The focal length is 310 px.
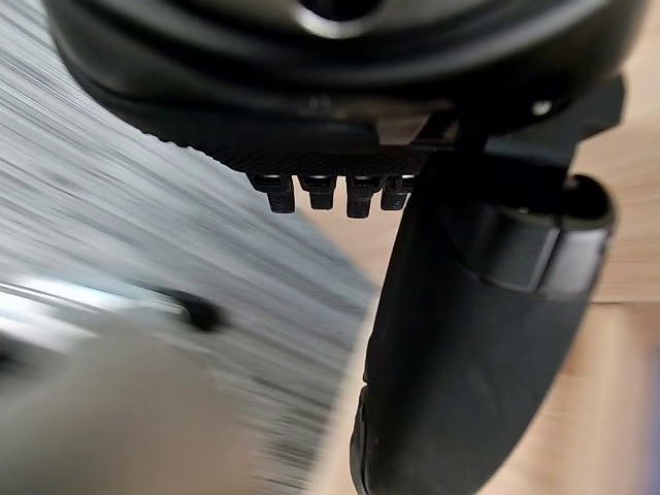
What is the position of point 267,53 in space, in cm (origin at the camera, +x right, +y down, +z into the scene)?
(-1.0, -2.7, 4.0)

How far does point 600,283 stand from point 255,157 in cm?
38.6

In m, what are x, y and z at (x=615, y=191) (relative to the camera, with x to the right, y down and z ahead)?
(0.214, -0.056, 0.241)

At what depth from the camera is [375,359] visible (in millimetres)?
60

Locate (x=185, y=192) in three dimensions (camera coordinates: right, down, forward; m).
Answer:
(-0.287, -0.128, 0.561)

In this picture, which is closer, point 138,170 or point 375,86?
point 375,86

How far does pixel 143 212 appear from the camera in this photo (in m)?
0.531

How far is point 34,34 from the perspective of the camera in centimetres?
47.2

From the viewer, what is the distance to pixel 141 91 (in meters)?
0.046

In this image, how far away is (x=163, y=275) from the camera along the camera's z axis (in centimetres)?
53.8

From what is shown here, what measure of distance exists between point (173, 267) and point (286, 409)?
0.347 m

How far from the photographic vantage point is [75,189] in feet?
1.612

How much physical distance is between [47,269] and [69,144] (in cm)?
20.1

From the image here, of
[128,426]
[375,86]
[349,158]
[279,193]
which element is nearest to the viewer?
[375,86]

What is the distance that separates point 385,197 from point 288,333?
534 millimetres

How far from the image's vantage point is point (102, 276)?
50.0cm

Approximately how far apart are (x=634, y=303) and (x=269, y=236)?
1.819 ft

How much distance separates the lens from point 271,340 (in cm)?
61.1

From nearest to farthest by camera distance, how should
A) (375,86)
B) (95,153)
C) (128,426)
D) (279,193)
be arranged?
1. (375,86)
2. (279,193)
3. (128,426)
4. (95,153)

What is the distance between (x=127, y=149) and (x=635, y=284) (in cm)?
72.4

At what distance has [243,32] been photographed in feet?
0.129

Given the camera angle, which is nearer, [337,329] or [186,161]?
[186,161]

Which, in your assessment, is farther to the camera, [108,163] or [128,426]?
[108,163]
